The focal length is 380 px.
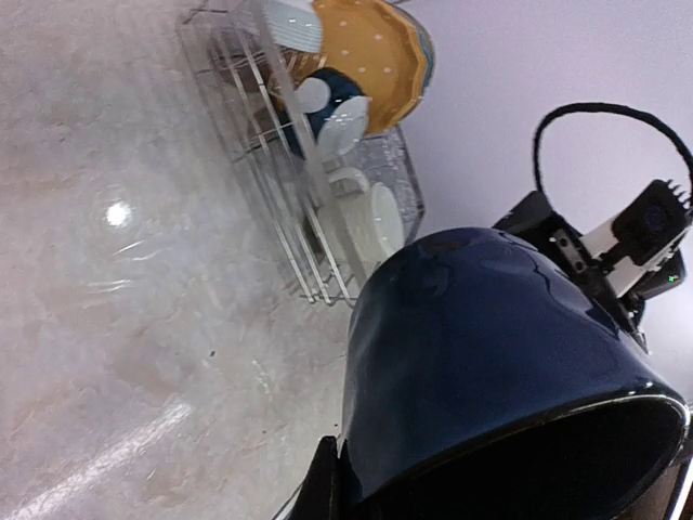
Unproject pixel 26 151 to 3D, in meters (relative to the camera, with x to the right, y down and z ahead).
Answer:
(-0.223, -0.076, 0.192)

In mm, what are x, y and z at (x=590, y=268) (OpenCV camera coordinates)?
(159, 5, 216)

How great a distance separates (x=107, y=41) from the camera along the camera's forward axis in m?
0.252

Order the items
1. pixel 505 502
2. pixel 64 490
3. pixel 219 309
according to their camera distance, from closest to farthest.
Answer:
pixel 505 502 < pixel 64 490 < pixel 219 309

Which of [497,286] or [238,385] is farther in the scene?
[238,385]

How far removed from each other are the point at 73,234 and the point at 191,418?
181 millimetres

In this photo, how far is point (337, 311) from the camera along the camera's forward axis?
0.555 meters

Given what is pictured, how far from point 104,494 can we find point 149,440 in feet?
0.200

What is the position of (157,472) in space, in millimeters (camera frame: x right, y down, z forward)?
(-153, 171, 250)

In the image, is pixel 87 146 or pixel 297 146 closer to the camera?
pixel 87 146

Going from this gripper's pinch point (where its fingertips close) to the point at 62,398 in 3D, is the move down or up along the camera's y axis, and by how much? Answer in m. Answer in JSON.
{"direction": "down", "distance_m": 0.042}

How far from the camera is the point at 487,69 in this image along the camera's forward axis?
0.664 meters

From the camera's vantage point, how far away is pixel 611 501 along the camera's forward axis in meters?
0.077

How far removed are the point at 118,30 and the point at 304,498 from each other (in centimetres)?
38.1

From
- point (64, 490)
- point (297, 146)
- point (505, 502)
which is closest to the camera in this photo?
point (505, 502)

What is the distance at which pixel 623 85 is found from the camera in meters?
0.553

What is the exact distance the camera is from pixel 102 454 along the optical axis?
8.35 inches

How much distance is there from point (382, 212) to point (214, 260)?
0.211 metres

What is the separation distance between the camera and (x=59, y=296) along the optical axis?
8.25 inches

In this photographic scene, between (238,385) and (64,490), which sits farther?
(238,385)

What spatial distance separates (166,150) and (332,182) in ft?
0.685

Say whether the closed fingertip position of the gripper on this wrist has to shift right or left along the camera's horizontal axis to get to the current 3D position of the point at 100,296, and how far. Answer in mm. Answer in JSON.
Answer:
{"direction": "left", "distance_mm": 183}

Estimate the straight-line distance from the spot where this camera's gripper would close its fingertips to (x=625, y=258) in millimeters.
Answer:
216

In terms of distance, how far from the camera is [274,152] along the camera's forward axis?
18.44 inches

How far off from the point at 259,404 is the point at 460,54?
0.720 meters

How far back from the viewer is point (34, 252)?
0.196 meters

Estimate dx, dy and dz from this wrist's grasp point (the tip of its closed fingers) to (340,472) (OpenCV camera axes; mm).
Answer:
(-3, -5, -21)
